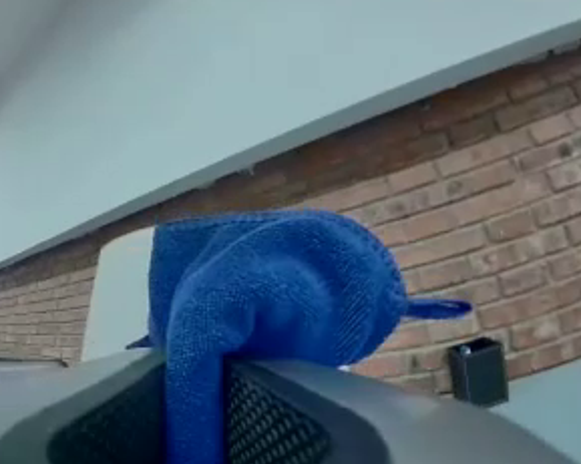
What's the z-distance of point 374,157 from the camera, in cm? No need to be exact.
79cm.
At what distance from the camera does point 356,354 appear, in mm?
119mm.
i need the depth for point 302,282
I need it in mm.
107mm.
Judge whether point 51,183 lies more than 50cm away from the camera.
Yes.
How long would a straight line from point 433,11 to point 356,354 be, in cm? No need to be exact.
83cm.
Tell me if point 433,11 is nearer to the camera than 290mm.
No.
